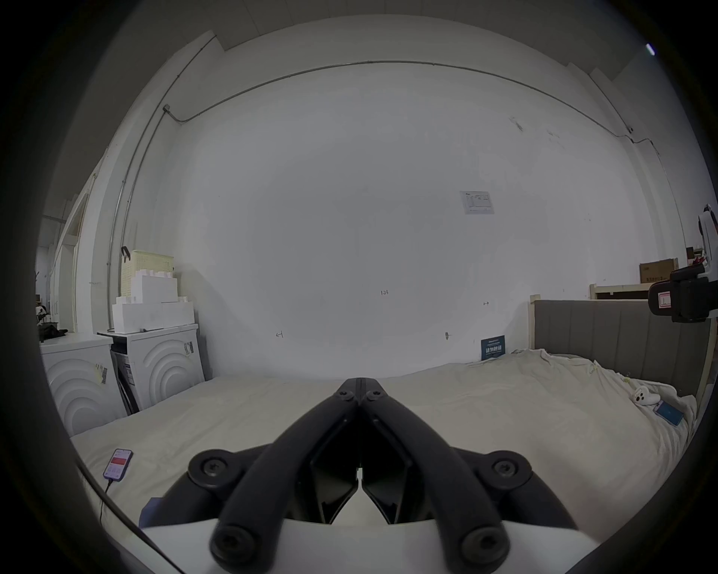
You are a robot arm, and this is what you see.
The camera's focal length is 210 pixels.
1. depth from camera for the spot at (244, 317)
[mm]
The z-distance from the camera to the spot at (244, 317) is 1217mm.
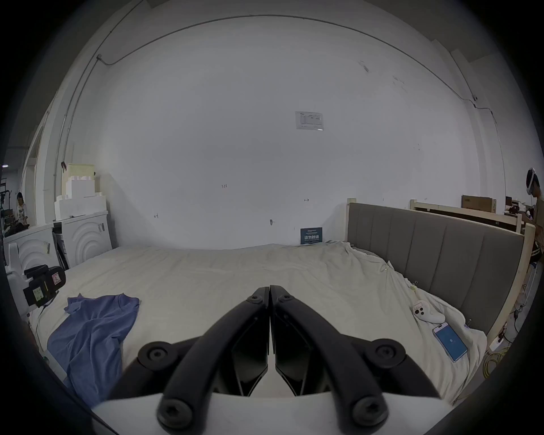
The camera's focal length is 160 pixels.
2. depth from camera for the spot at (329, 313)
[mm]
The z-distance from the camera to the spot at (329, 313) is 432mm.
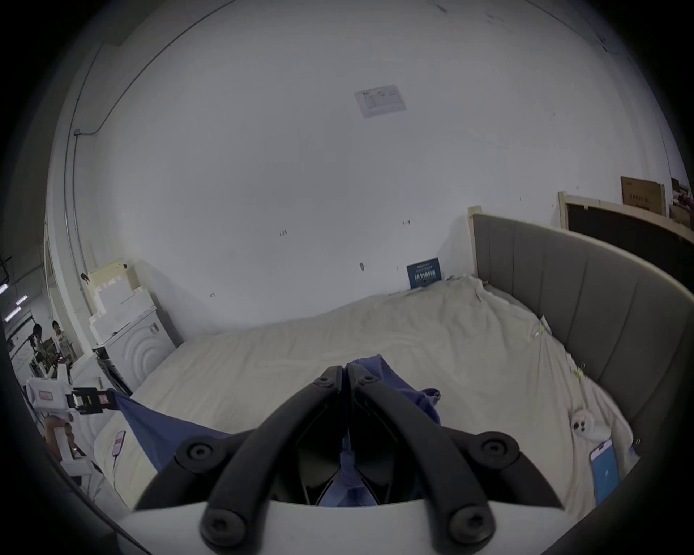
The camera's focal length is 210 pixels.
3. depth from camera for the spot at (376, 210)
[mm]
The z-distance from the camera to the spot at (376, 210) is 911mm.
